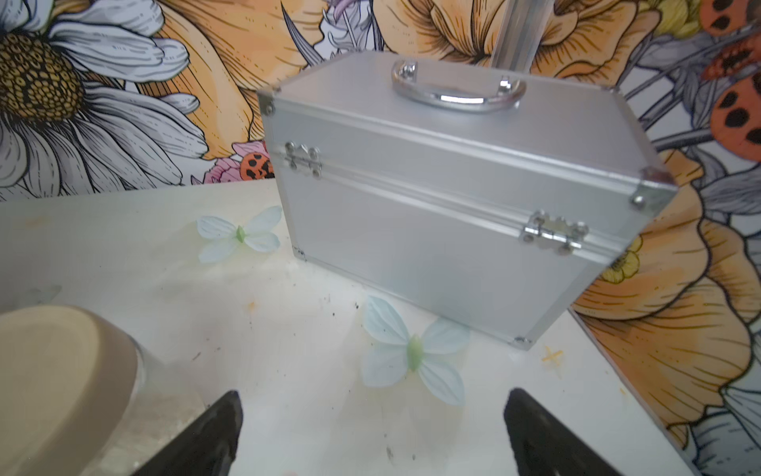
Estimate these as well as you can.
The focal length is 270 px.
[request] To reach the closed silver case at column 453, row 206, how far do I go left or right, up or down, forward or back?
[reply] right 5.1 centimeters, up 3.2 centimeters, forward 10.9 centimeters
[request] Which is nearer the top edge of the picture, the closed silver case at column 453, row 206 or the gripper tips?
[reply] the closed silver case at column 453, row 206
